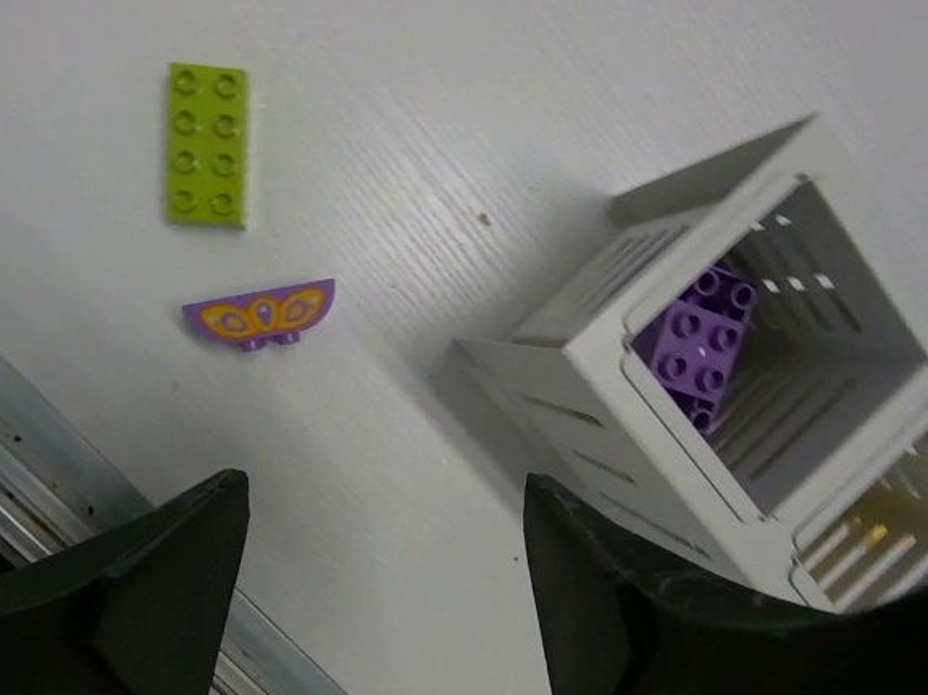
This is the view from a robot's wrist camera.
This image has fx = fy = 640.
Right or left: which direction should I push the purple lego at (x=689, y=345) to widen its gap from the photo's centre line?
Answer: Right
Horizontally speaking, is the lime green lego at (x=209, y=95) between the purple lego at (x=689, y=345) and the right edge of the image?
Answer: No
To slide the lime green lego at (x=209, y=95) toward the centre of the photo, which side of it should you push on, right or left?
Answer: Left
